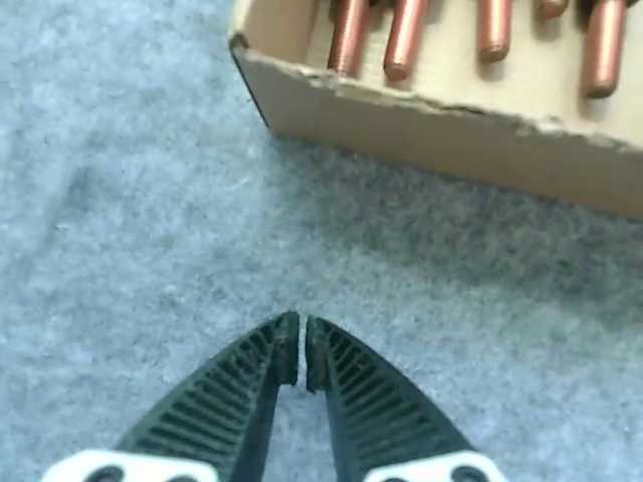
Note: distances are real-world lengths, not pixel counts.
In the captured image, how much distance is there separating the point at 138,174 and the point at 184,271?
0.035 m

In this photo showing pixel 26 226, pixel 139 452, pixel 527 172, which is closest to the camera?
pixel 139 452

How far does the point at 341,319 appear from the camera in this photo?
0.452ft

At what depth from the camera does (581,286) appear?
5.41 inches

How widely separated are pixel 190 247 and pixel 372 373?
2.80 inches

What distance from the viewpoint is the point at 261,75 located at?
4.11 inches

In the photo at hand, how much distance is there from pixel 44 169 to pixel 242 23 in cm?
9.2

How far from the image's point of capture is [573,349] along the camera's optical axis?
135mm

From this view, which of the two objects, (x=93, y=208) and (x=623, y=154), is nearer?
(x=623, y=154)

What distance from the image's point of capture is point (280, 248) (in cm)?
14.1

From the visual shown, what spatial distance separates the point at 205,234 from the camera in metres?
0.142

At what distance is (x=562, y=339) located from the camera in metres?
0.135

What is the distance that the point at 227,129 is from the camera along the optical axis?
147 mm

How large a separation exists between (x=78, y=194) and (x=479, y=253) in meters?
0.127

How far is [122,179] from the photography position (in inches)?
5.71

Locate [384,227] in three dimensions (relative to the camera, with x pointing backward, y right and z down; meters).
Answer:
(-0.141, 0.016, -0.004)

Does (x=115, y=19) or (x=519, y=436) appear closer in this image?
(x=519, y=436)

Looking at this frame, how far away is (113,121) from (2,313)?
0.226 ft

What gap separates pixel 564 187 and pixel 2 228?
0.170 m

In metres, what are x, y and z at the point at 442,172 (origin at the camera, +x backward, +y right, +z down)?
(-0.141, 0.034, -0.022)

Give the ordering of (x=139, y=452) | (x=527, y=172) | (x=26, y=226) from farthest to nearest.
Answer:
(x=26, y=226) > (x=527, y=172) > (x=139, y=452)

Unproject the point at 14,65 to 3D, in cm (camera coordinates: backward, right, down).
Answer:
(-15.2, -10.7, -5.9)

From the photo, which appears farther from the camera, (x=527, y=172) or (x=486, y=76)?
(x=486, y=76)
